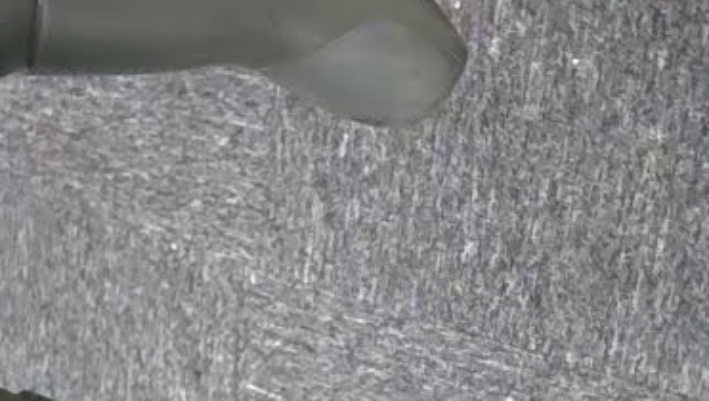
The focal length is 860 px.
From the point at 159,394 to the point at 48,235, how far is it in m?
0.223

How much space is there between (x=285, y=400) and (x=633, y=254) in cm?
38.2

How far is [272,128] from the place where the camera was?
2.720ft

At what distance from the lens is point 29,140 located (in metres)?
1.009

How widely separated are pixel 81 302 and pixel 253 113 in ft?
1.063

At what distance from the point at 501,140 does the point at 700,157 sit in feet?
0.532

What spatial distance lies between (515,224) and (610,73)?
0.473 feet

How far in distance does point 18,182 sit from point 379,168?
475 mm

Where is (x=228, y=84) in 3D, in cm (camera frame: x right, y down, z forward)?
(-11.7, -10.9, 85.3)

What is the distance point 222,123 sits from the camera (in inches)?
33.85

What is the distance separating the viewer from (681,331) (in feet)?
2.085

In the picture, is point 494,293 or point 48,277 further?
point 48,277

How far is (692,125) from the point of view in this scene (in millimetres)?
617

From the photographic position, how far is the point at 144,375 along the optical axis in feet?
3.124

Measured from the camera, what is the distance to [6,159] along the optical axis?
1.033 metres

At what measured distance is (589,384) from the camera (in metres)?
0.681

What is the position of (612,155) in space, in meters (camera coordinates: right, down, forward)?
(0.201, -0.036, 0.653)

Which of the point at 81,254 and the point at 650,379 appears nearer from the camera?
the point at 650,379

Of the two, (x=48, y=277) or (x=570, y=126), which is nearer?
(x=570, y=126)

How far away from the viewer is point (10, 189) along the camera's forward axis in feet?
3.391

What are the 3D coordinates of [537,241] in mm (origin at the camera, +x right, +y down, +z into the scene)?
(152, 34, 694)
